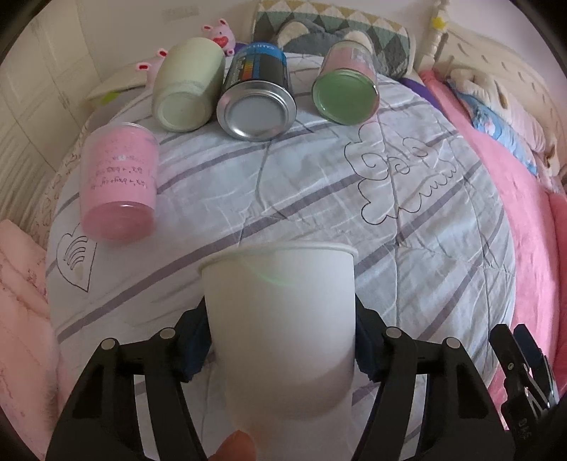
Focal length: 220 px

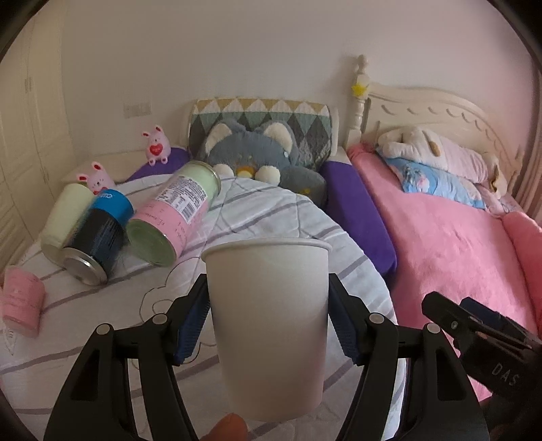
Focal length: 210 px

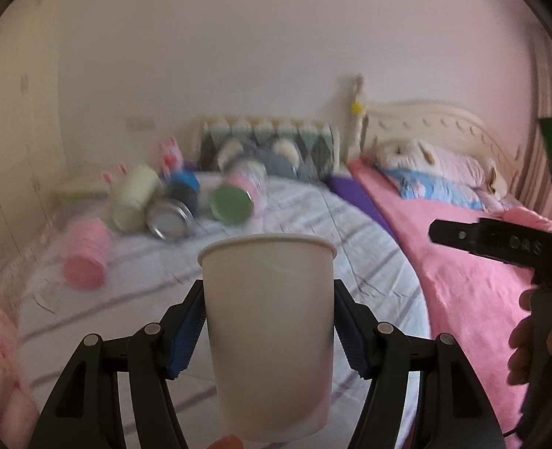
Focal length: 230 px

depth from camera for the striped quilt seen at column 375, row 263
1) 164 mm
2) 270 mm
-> 2
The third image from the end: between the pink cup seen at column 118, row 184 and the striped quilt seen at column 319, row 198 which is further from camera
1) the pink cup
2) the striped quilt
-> 2
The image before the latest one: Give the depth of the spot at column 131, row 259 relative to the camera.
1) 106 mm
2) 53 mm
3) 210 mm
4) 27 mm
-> 3
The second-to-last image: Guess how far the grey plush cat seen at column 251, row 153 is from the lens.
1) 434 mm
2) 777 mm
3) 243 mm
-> 2
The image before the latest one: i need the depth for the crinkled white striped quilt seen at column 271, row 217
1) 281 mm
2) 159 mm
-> 1
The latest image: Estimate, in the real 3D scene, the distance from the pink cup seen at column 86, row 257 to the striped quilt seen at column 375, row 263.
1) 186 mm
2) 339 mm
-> 2
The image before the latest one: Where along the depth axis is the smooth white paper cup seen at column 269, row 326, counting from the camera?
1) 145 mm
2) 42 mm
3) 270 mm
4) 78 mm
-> 4
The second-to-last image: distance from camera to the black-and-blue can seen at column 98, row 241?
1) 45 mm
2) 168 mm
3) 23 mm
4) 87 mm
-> 2
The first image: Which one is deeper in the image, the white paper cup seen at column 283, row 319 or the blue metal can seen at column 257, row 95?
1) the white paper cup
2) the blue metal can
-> 2
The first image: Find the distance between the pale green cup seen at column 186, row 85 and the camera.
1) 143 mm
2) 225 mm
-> 1
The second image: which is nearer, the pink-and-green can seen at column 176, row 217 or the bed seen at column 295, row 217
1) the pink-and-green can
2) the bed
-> 1
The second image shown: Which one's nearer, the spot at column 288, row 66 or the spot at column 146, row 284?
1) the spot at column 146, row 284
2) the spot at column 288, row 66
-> 1
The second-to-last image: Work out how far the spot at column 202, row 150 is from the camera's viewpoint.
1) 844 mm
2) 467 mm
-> 1
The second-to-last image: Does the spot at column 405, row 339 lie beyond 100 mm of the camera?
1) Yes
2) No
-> 2
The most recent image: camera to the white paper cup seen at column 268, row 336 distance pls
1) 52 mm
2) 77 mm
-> 2
